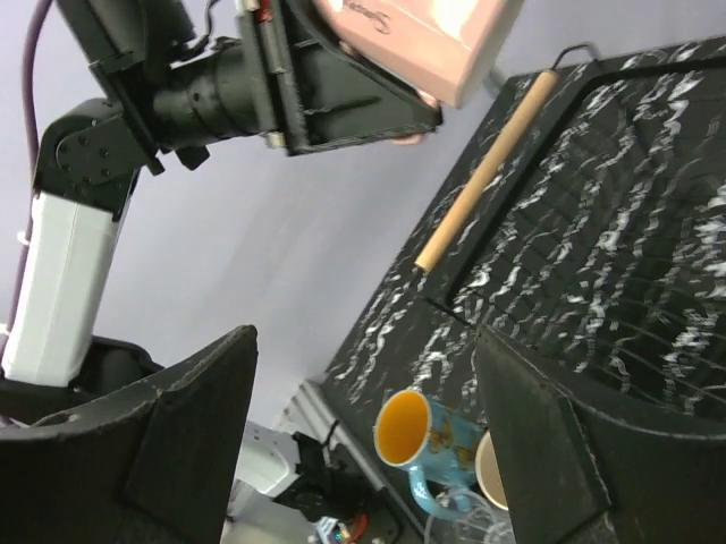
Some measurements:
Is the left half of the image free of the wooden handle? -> yes
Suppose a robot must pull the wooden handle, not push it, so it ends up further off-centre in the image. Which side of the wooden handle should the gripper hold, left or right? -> right
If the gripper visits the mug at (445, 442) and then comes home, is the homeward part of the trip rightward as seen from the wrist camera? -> no
